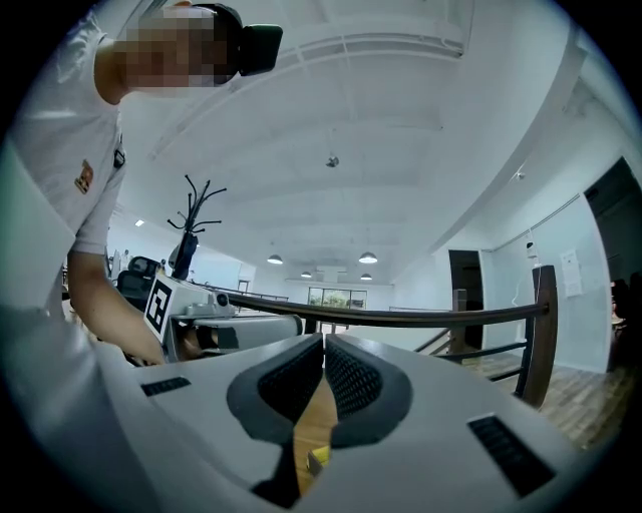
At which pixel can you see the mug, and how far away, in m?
Mug not visible

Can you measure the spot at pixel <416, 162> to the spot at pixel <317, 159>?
Roughly 2.11 metres

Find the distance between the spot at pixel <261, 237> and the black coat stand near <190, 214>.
Roughly 5.82 metres

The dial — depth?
Not in frame

